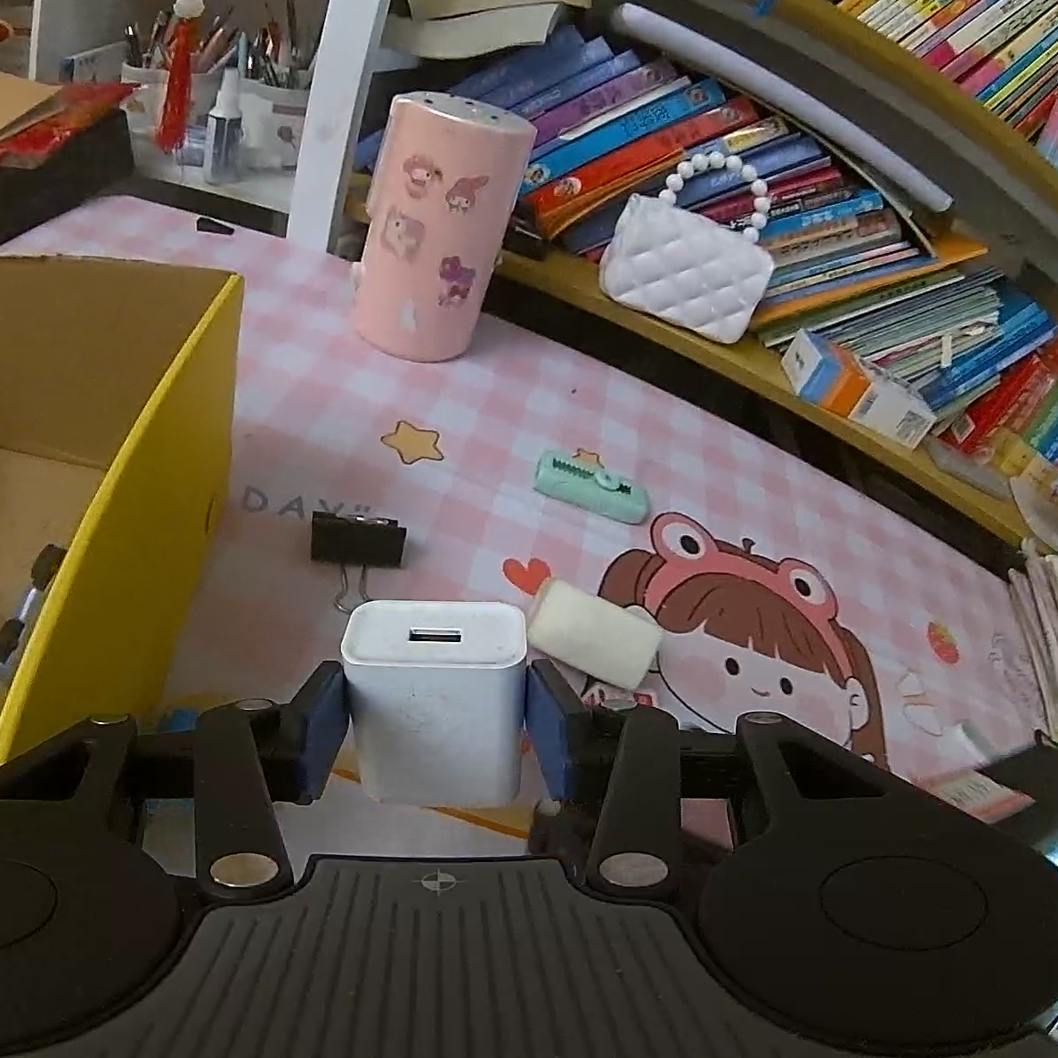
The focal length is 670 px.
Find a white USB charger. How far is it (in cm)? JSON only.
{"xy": [432, 685], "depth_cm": 13.1}
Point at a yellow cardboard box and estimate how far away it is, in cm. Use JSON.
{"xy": [127, 481], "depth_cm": 15.7}
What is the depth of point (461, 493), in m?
0.36
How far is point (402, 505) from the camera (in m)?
0.34
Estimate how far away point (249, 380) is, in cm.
38.1
